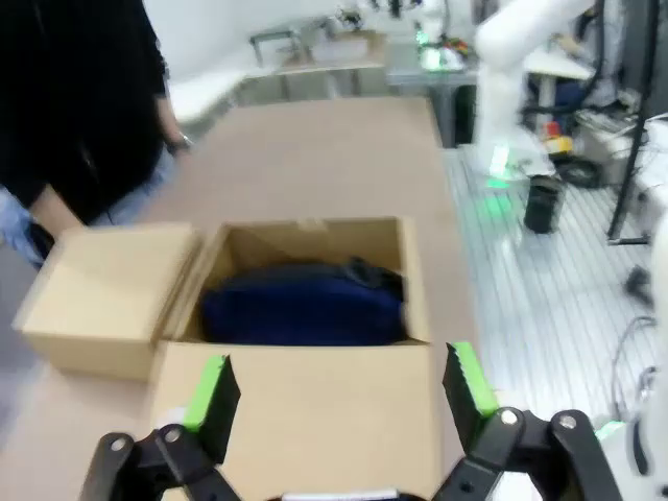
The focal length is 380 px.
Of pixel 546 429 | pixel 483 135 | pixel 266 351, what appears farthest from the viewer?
pixel 483 135

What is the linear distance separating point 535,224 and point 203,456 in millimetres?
787

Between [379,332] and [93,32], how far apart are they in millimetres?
687

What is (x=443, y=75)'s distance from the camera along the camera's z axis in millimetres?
1747

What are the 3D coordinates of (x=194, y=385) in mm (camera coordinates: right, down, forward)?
(-122, 113, 303)

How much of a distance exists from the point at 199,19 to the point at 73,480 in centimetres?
365.6

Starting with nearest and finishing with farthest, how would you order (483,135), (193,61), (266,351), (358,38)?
(266,351)
(483,135)
(358,38)
(193,61)

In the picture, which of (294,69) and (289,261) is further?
(294,69)

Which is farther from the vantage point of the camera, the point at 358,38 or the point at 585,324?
the point at 358,38

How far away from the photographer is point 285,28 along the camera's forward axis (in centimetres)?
183.1

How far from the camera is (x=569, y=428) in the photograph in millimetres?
79

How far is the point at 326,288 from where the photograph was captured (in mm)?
360

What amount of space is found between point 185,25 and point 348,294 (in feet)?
11.211

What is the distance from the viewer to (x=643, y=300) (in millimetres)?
527

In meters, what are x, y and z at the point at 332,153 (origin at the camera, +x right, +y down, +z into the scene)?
(-0.003, -0.208, 0.754)

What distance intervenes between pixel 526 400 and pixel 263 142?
0.750m

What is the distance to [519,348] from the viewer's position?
0.525m

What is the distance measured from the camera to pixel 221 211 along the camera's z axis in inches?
25.39

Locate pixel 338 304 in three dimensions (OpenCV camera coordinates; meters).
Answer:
(0.005, 0.046, 0.362)

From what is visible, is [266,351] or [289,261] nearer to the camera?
[266,351]

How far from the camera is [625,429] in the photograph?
234mm

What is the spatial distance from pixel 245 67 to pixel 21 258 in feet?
6.894

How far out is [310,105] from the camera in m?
1.016
